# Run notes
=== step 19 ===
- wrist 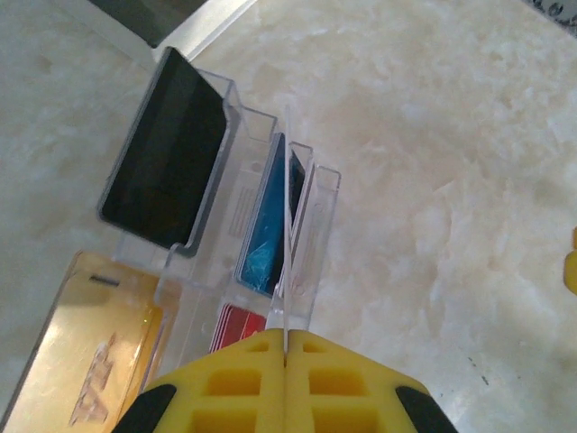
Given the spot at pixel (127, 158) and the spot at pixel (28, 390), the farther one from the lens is the spot at pixel (127, 158).
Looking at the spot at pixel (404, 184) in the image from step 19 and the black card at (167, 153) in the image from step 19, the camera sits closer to the black card at (167, 153) in the image from step 19.
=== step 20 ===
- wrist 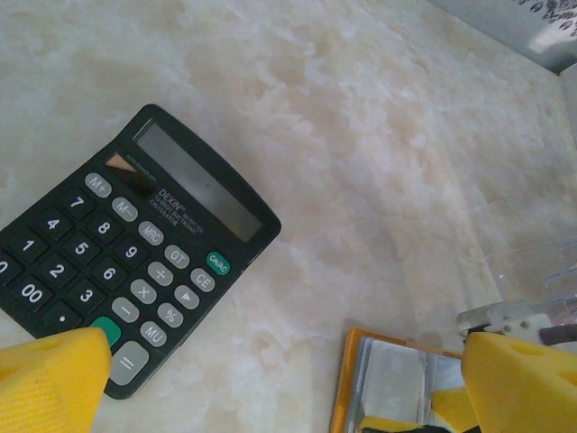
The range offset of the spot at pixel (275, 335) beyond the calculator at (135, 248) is 4.2 cm.
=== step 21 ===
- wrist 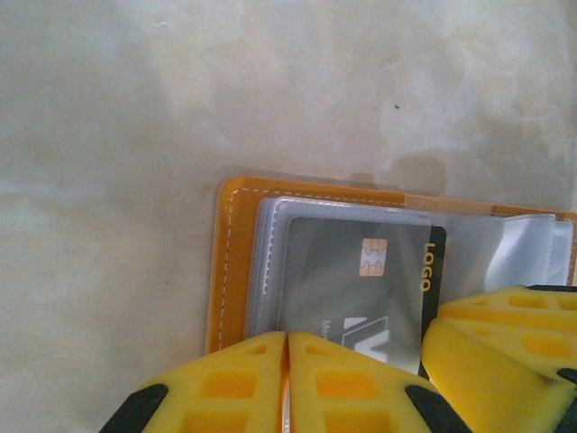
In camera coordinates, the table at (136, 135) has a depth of 7.9 cm.
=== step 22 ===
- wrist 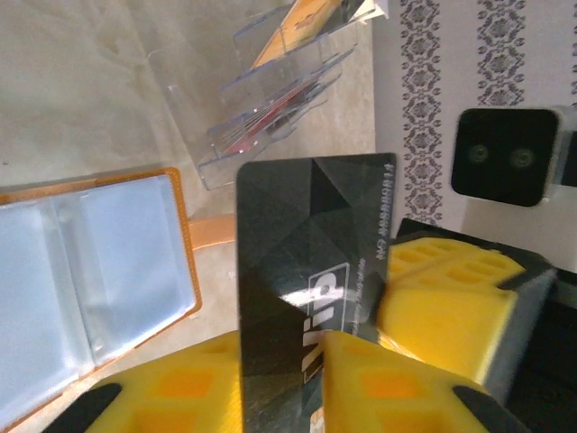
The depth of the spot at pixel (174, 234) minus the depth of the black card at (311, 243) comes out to 15.4 cm.
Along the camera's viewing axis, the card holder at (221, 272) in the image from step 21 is 9.0 cm out.
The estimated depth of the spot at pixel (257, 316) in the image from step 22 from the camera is 7.7 cm.
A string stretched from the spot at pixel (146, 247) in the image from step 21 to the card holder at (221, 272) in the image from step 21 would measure 1.9 cm.
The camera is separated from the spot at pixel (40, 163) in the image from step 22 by 17.2 cm.
